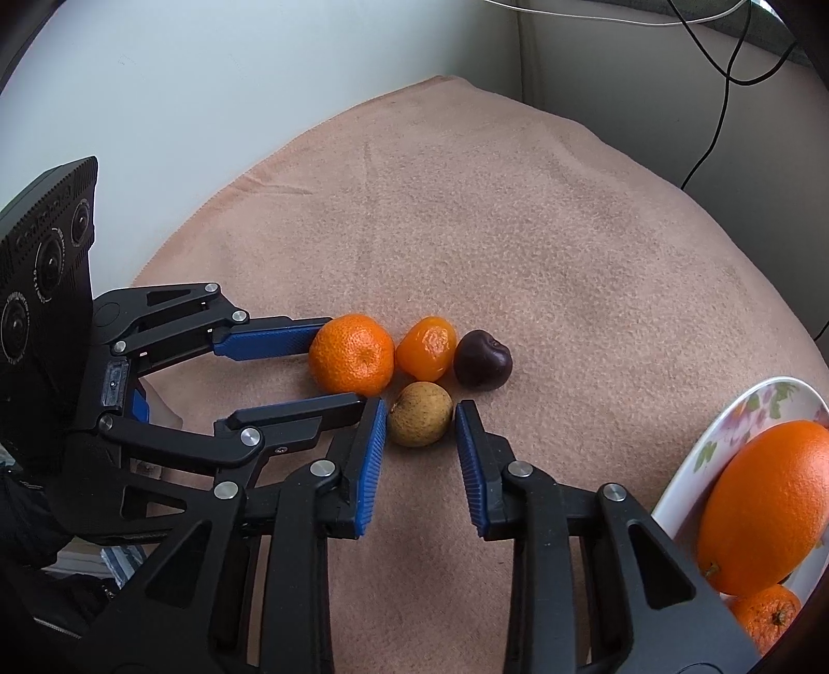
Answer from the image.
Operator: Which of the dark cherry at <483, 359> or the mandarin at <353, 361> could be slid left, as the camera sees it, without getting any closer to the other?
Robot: the mandarin
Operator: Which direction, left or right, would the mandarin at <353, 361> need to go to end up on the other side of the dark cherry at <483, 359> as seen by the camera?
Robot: right
